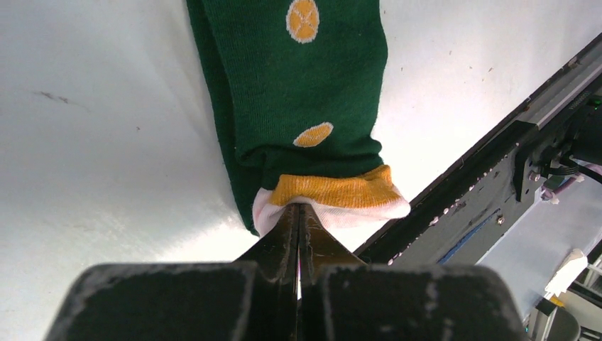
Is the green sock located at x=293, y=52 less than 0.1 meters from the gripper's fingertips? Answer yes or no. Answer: Yes.
